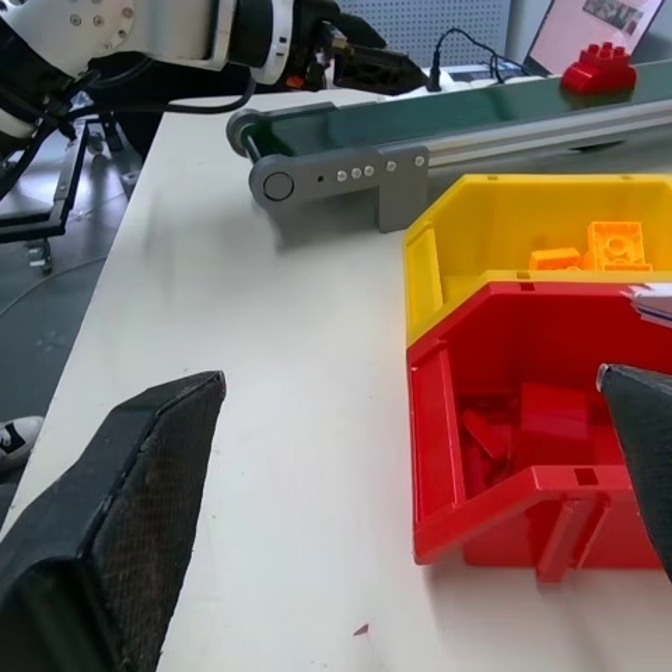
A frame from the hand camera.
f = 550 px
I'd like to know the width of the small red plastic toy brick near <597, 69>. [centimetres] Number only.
6.2
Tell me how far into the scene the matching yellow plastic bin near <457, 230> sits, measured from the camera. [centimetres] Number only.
36.9
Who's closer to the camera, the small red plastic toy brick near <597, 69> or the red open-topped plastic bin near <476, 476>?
red open-topped plastic bin
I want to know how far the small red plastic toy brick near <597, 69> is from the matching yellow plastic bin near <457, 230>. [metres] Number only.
0.272
